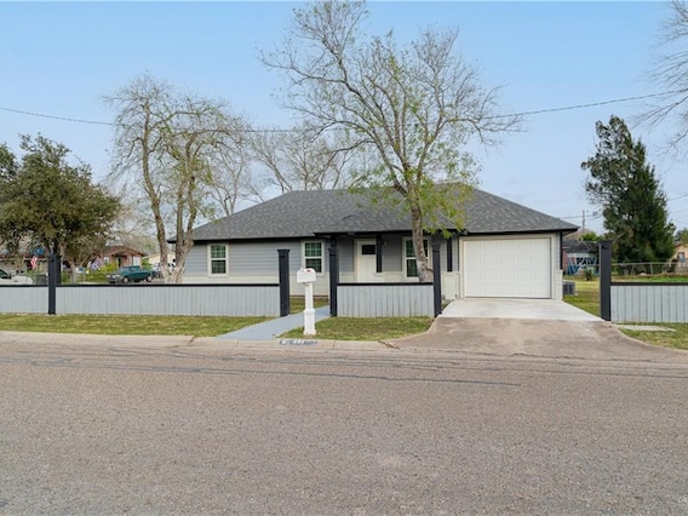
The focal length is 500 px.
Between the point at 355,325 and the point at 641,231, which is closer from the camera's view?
the point at 355,325

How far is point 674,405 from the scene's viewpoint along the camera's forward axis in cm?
529

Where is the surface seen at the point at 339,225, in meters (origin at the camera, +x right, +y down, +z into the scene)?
(-0.16, -1.24, 19.12)

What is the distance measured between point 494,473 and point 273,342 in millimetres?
6681

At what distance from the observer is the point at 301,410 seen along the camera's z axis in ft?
17.2

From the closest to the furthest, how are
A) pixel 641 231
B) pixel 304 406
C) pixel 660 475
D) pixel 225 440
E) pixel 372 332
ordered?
pixel 660 475, pixel 225 440, pixel 304 406, pixel 372 332, pixel 641 231

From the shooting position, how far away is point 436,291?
41.8ft

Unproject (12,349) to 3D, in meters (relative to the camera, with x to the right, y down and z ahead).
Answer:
(-6.31, 1.74, 9.68)

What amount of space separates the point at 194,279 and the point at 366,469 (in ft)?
63.2

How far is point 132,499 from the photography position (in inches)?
130

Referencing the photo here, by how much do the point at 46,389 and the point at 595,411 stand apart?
253 inches

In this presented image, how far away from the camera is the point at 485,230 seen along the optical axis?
1726cm

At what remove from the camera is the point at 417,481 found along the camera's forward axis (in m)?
3.49

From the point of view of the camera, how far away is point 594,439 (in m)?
4.28

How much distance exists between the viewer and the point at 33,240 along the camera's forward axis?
107ft

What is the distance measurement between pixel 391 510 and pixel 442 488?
1.54ft

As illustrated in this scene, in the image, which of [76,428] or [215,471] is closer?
[215,471]

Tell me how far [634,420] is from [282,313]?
391 inches

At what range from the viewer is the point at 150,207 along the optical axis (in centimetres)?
2236

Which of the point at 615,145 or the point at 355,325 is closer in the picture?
the point at 355,325

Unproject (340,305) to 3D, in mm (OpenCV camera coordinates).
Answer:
(-79, 1306, 13556)

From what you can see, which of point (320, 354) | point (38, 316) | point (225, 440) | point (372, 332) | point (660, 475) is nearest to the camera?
point (660, 475)

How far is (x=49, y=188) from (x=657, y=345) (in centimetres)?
3167
